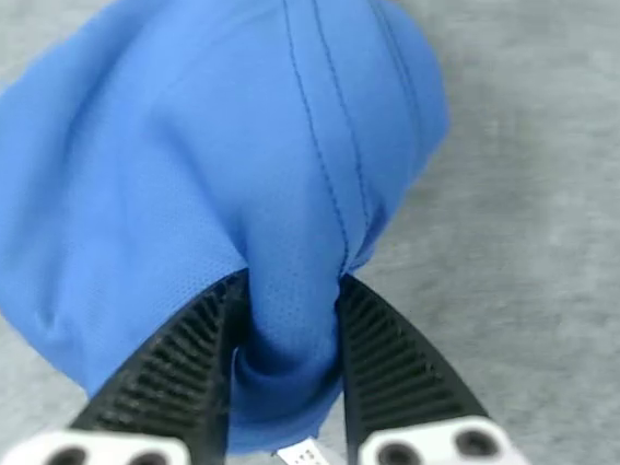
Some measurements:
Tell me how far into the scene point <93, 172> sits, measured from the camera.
15.9 cm.
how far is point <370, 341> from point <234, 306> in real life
3.3 cm.
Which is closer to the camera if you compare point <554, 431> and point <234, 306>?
Point <234, 306>.
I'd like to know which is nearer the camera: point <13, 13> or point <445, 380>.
Point <445, 380>.
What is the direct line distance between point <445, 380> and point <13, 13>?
18.6 cm.
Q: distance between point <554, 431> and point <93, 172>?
20.4 cm.
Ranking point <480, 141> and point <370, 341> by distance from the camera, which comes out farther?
Point <480, 141>.
